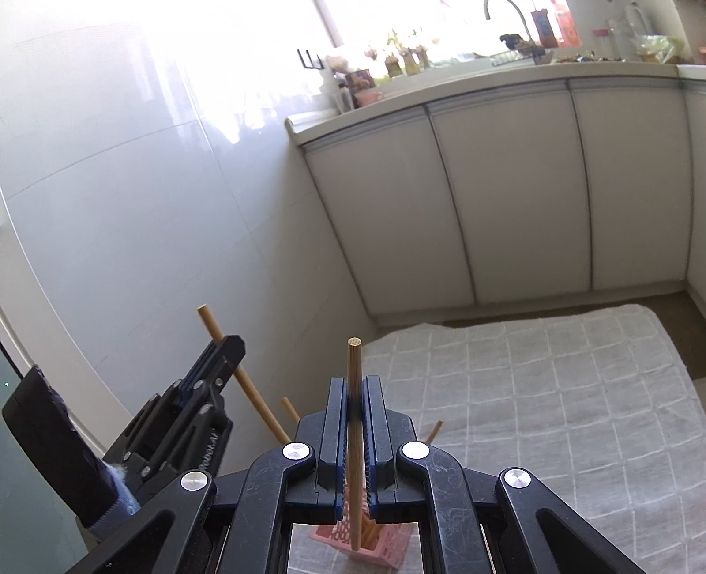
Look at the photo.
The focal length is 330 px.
[request] How distant is the surface at x=321, y=340 from the surface at x=261, y=132? Answer in millimeters. Roughly is fine.
[reply] roughly 589 millimeters
[request] Tell me how far into the scene the surface at x=521, y=151 sits, measured from the camera. Answer in millimeters. Roughly is fine.
[reply] roughly 690 millimeters
[request] How far does the surface at x=373, y=449 lie from the point of view of this shot? Answer in millimeters. Roughly is fine.
[reply] roughly 66 millimeters
[request] Camera distance of the surface at x=535, y=161? Answer in millimeters. Roughly is fine.
[reply] roughly 690 millimeters
[request] The surface at x=443, y=350 is how far from the surface at x=373, y=449? Answer in millimeters. Roughly is fine.
[reply] roughly 525 millimeters
[request] depth check: the surface at x=494, y=166 beyond the surface at x=321, y=340? Reply YES or NO.
[reply] NO
[request] What's the depth to the surface at x=443, y=350? Answer in millimeters. Roughly is fine.
[reply] roughly 564 millimeters
